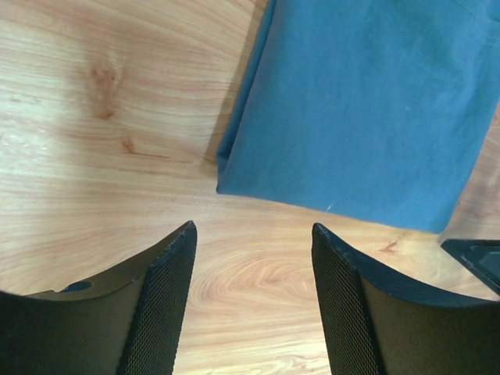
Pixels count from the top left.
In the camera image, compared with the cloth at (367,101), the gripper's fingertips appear lower.
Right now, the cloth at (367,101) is 13 cm from the gripper tips.
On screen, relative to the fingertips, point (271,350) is lower.
